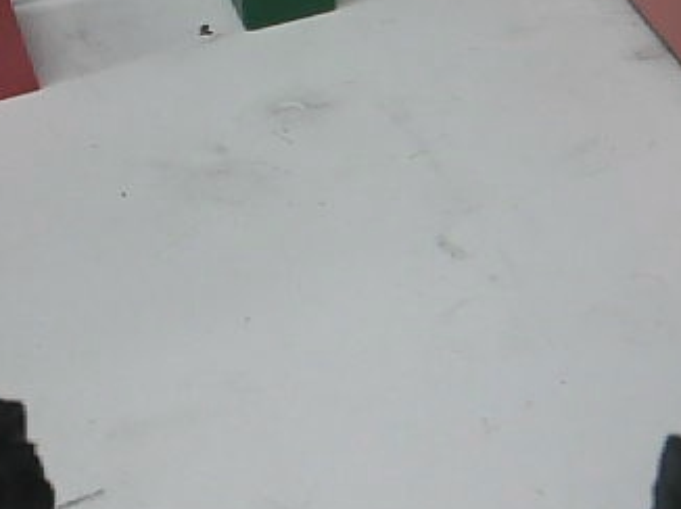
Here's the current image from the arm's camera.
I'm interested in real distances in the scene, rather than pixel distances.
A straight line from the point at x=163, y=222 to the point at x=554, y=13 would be 23cm long.
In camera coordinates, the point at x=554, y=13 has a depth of 52cm.
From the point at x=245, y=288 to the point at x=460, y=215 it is 10cm.
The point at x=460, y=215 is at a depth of 45cm.
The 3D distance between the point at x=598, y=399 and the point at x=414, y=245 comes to 10cm.
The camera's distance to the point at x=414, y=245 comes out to 44cm.
